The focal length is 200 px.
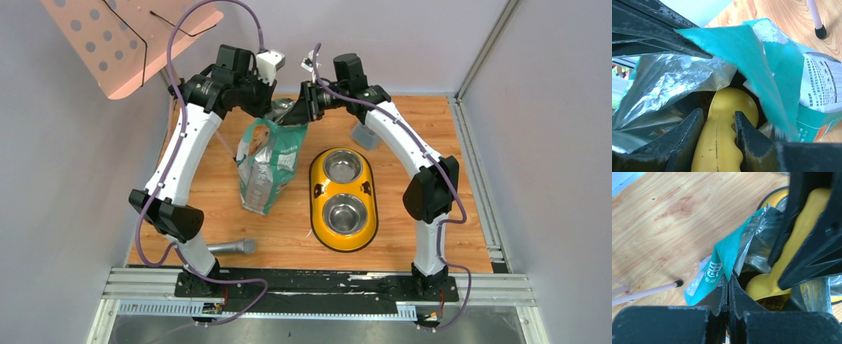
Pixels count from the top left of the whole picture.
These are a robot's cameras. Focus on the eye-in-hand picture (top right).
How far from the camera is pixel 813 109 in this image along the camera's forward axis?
0.668 feet

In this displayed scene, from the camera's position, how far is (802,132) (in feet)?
0.676

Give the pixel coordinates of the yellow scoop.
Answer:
[719, 159]

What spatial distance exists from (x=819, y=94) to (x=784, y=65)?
0.212ft

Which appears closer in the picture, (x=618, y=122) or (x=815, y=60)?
(x=618, y=122)

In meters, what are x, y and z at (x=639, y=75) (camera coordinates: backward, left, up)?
(-0.157, 0.070, 0.008)

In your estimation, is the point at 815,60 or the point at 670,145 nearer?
the point at 670,145

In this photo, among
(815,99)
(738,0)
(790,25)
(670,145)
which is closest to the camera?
(670,145)

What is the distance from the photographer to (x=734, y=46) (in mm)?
106

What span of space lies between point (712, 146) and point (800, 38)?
0.413 m

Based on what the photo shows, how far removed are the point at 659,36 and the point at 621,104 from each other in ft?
0.259

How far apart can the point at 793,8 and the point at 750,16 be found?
0.425 feet

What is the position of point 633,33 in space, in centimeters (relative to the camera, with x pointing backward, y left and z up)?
(-9.7, 4.6, 2.6)

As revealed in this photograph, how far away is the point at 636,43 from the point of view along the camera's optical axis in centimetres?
13.5

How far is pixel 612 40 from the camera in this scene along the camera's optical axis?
0.114 meters

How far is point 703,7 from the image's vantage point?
0.679 m

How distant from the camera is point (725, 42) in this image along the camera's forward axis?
104 millimetres

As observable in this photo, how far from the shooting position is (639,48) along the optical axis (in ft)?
0.444
